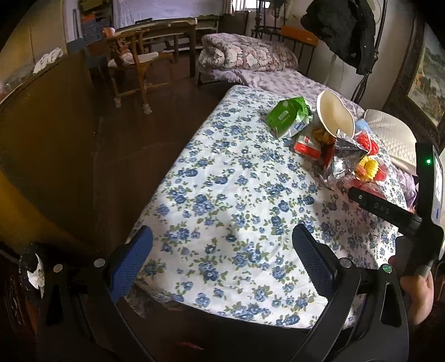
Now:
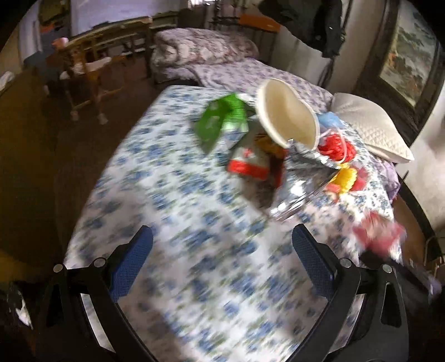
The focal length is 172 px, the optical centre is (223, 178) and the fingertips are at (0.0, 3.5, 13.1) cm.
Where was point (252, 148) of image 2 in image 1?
[310, 136]
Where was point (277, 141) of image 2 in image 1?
[328, 131]
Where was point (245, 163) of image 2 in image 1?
[305, 146]
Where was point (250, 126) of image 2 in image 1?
[309, 121]
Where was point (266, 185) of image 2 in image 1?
[318, 164]
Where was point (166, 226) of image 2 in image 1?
[252, 179]
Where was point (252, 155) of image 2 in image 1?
[310, 141]
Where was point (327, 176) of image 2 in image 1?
[359, 157]
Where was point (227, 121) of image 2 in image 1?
[297, 114]
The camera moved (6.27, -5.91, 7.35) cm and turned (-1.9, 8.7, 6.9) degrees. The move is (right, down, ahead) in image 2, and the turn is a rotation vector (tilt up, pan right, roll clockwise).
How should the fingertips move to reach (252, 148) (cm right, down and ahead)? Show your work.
Same point in image 1: (310, 136)
Lens distortion: too large to triangulate
Depth by eye ~ 21.0 cm
Right of the camera ~ 3.7 cm
Down from the camera ~ -3.8 cm
From the fingertips = (right, down, depth) - fingertips = (3.7, -3.8, 21.0) - (0.0, 3.5, 13.1) = (3.7, -7.3, 7.9) cm
If I closed now, would that point be between the fingertips? no
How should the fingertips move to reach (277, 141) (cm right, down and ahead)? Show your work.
Same point in image 1: (328, 131)
Lens distortion: too large to triangulate
Depth by eye ~ 16.9 cm
Right of the camera ~ 5.6 cm
Down from the camera ~ -3.8 cm
From the fingertips = (right, down, depth) - fingertips = (5.6, -3.8, 16.9) - (0.0, 3.5, 13.1) = (5.6, -7.3, 3.8) cm
If I closed now, would that point be between the fingertips? no
